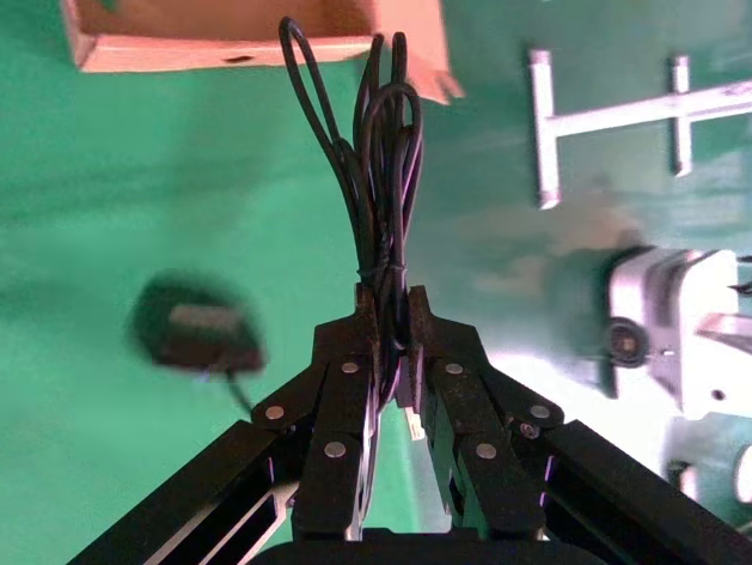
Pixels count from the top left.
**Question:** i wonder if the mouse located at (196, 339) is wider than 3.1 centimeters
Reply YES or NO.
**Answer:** YES

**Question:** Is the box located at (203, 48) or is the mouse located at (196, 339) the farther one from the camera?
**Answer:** mouse

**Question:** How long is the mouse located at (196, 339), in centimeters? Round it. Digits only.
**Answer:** 9

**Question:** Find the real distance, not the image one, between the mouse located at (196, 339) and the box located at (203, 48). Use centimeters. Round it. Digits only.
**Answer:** 18

